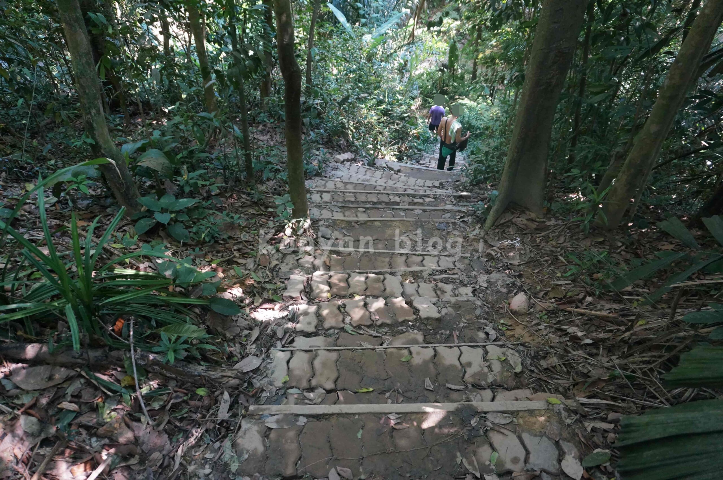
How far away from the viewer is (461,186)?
6.04m

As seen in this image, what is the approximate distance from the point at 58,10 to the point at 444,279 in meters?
3.41

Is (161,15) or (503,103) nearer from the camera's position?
(161,15)

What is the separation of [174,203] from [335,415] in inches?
81.1

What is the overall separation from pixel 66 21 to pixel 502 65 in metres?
8.08

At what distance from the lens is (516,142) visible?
153 inches

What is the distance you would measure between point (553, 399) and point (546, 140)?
2.80 m

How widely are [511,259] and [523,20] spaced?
438cm

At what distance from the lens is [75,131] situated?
12.6 feet

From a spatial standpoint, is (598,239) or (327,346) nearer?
(327,346)

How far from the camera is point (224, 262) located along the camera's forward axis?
303 cm

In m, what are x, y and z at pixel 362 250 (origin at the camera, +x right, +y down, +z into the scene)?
(0.01, 0.11, 3.82)

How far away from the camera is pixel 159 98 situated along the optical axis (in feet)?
14.9

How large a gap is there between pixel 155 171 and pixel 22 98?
1939mm

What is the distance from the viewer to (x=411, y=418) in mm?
1936

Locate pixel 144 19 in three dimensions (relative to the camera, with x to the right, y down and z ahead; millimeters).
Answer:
(-2291, -2325, 3906)

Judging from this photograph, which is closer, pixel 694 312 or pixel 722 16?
pixel 694 312

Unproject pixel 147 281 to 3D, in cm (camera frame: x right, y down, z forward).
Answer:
(-119, 23, 205)

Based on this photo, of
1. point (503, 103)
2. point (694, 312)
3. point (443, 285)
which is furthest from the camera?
point (503, 103)

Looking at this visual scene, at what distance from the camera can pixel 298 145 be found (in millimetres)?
3561

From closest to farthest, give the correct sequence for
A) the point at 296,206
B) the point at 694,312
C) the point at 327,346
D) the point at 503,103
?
the point at 694,312 → the point at 327,346 → the point at 296,206 → the point at 503,103

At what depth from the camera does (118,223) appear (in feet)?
9.32

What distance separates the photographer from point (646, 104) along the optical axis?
3119 millimetres
